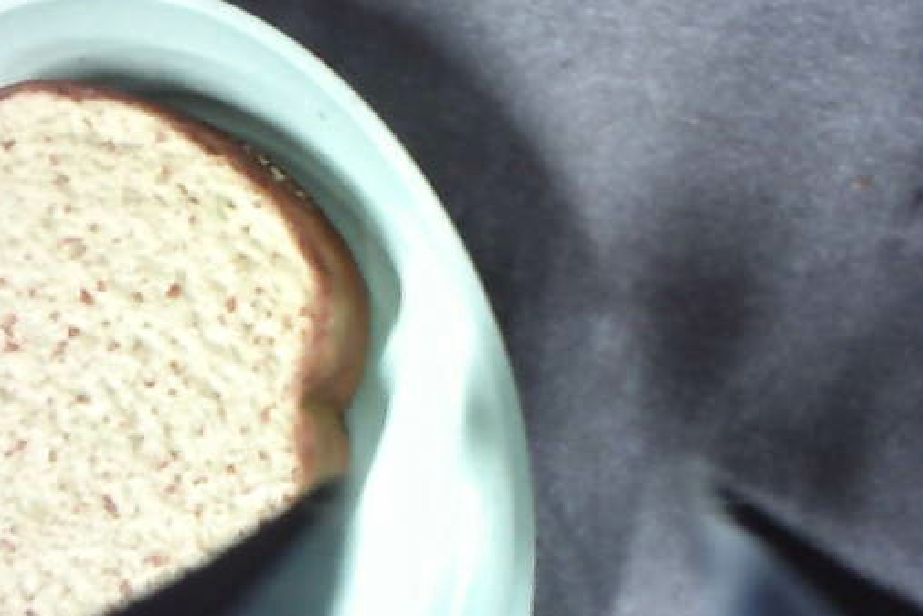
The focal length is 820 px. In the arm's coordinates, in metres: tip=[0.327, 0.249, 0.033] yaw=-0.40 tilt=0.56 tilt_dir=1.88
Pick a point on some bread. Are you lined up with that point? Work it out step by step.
Bread: pixel (90, 392)
Going straight down, the gripper lands at: (527, 491)
Gap right in the image ≈ -0.090 m
Gap up in the image ≈ 0.014 m
Image right, in the arm's axes = (cos(yaw), sin(yaw)) = (cos(-0.40), sin(-0.40)) = (0.921, -0.389)
Image up, in the arm's axes = (-sin(yaw), cos(yaw)) = (0.389, 0.921)
Move = gap right × image right + gap up × image up = -0.090 × (0.921, -0.389) + 0.014 × (0.389, 0.921) = (-0.077, 0.048) m
Goal = tip + move = (0.327, 0.249) + (-0.077, 0.048) = (0.250, 0.297) m
Distance to move = √((-0.077)² + 0.048²) = 0.091 m
Lined up (within 0.02 m)? 0.091 ≥ 0.02, so no
